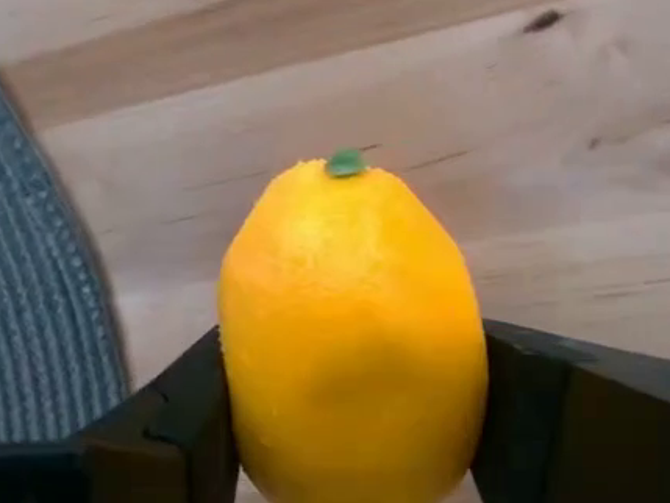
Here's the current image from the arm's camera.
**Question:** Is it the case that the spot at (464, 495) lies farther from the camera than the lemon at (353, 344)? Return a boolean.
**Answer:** true

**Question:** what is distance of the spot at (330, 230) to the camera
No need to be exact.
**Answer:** roughly 0.08 m

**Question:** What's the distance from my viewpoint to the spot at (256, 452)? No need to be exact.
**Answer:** roughly 0.08 m

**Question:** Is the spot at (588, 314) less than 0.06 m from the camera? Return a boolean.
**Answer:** false

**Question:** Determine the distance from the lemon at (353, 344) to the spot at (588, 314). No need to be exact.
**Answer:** roughly 0.07 m

